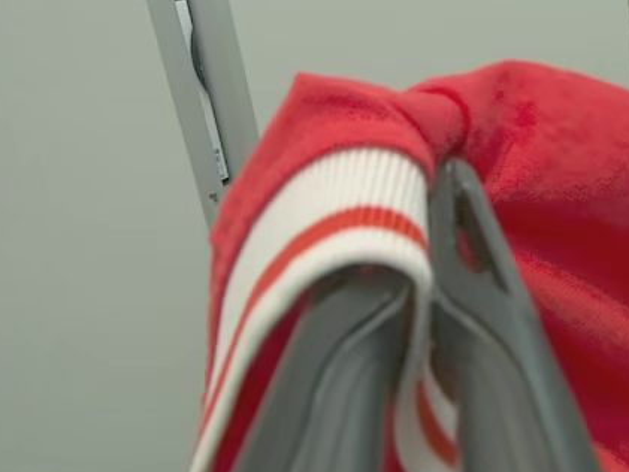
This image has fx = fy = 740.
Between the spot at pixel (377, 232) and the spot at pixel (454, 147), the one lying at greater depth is the spot at pixel (454, 147).
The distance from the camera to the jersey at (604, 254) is 4 inches.
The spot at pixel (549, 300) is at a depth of 4 inches.
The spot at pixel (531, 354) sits 3 inches from the camera.
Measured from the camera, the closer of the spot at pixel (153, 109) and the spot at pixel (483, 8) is the spot at pixel (153, 109).
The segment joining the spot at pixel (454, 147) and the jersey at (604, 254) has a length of 1 inch.
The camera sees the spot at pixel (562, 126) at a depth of 4 inches.
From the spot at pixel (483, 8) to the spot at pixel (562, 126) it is 38 inches.
